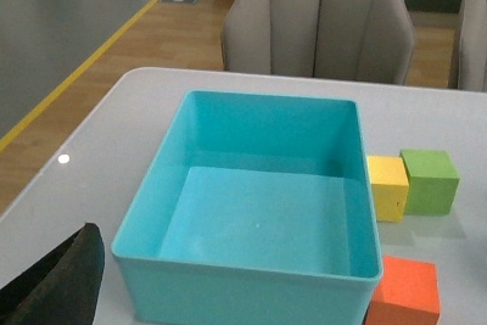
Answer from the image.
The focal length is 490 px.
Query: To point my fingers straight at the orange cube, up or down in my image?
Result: Down
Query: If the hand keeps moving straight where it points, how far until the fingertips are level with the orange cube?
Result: Approximately 22.7 cm
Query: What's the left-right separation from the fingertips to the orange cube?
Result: 13.2 cm right
